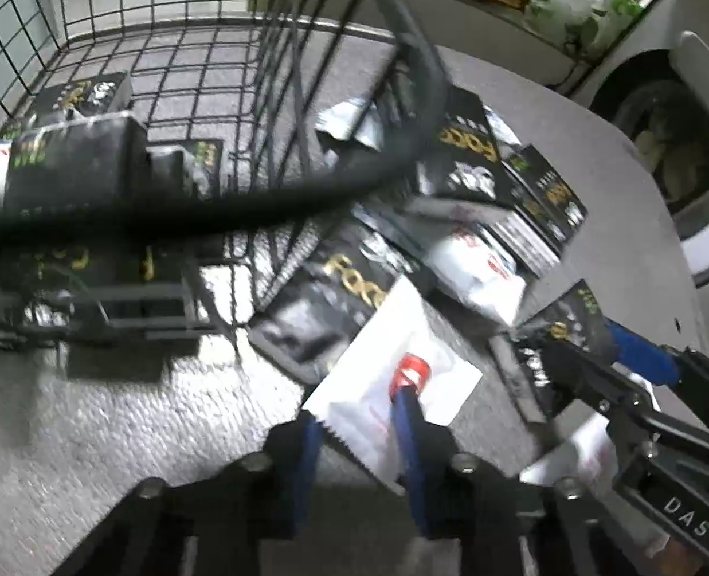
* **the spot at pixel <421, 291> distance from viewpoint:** 132 mm
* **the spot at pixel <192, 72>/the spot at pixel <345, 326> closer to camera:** the spot at pixel <345, 326>
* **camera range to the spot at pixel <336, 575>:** 93 mm
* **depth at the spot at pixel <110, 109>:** 122 mm
